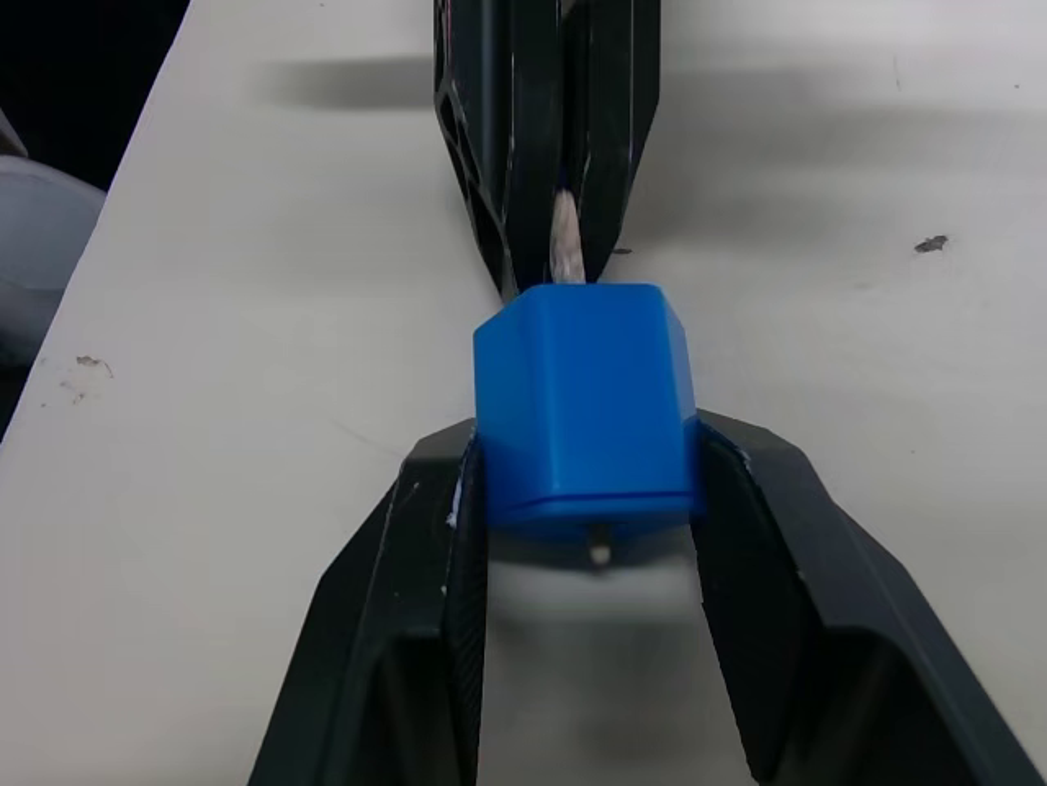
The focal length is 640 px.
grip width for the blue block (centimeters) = 3.0
